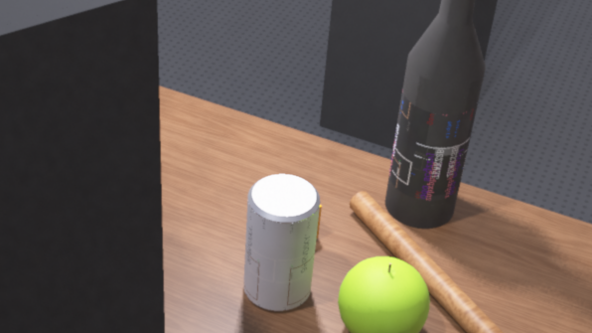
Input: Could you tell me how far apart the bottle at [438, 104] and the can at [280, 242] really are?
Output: 21.0 centimetres
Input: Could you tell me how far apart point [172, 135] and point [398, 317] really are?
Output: 40.3 centimetres
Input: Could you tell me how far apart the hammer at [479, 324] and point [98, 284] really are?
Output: 43.9 centimetres
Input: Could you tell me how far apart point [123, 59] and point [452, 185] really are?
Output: 57.6 centimetres
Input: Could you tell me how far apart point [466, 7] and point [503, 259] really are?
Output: 27.4 centimetres
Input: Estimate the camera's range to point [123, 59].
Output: 52.1 centimetres
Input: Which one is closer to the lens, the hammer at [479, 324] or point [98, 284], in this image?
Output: Point [98, 284]
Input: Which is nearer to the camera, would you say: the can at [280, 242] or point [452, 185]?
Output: The can at [280, 242]
